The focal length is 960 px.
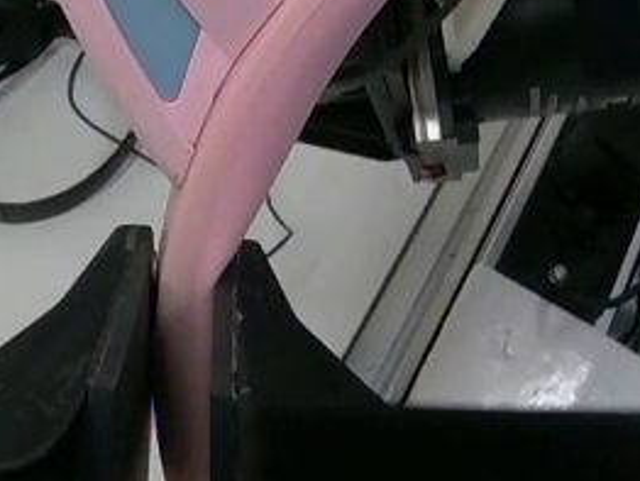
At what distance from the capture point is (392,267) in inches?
24.27

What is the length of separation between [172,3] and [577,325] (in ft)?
1.77

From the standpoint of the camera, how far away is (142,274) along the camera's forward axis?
11.9cm

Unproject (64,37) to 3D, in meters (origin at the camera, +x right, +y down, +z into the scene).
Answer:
(-0.173, -0.137, 0.627)

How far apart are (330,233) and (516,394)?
14.7 centimetres

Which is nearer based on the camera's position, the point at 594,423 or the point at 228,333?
the point at 594,423

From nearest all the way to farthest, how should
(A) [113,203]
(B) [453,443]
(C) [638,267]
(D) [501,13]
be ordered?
(B) [453,443]
(D) [501,13]
(A) [113,203]
(C) [638,267]

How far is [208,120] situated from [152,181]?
506 millimetres

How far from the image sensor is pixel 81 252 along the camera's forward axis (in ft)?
1.90

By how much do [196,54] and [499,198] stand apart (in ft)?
1.84

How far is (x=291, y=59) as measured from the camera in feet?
0.36

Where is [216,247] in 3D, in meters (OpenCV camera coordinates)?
(-0.013, 0.001, 0.118)

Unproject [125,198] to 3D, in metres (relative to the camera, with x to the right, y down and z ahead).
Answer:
(-0.123, -0.026, 0.600)

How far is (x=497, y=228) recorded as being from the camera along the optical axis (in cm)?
63.8

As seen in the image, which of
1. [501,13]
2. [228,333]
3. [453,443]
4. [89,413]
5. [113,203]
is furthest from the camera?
[113,203]

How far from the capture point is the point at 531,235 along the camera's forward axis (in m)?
0.63

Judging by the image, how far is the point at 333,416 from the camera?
3.6cm

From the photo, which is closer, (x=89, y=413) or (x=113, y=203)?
(x=89, y=413)

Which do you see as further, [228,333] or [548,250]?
[548,250]

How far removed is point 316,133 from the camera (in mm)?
323

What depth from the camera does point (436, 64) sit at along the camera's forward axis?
0.778 ft

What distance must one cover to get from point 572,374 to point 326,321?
15.0 cm

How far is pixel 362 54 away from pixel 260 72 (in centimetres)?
13.1
